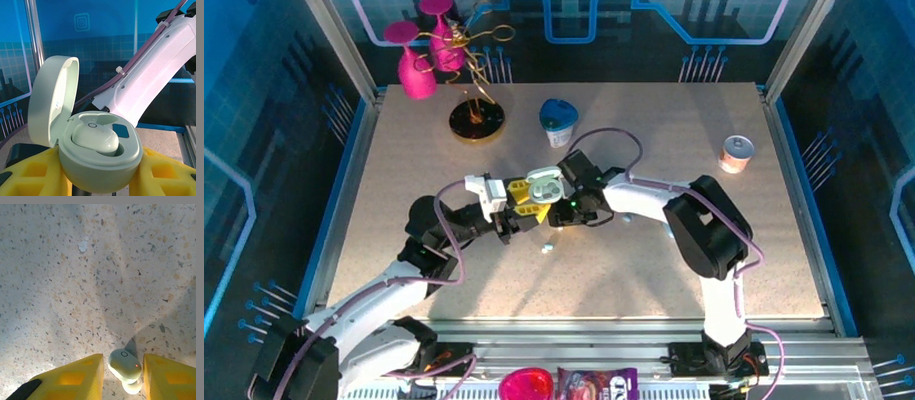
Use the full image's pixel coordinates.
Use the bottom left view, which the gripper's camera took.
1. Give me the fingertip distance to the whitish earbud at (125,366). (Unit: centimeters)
Roughly 0.4 cm.
